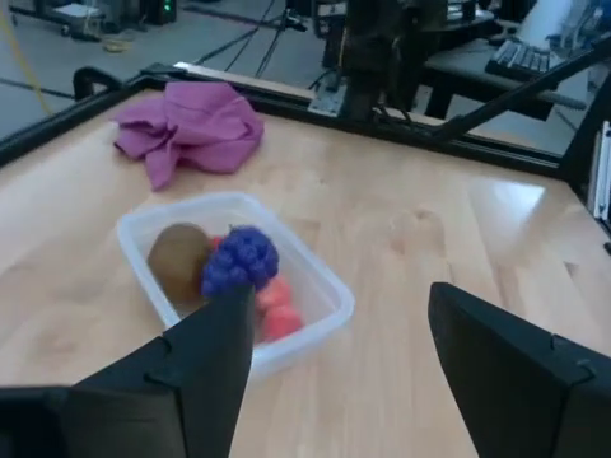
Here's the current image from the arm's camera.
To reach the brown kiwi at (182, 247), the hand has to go left.
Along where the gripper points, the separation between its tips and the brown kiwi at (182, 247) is 7.6 inches.
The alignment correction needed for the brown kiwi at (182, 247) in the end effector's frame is 4.2 inches to the left and 2.4 inches down.
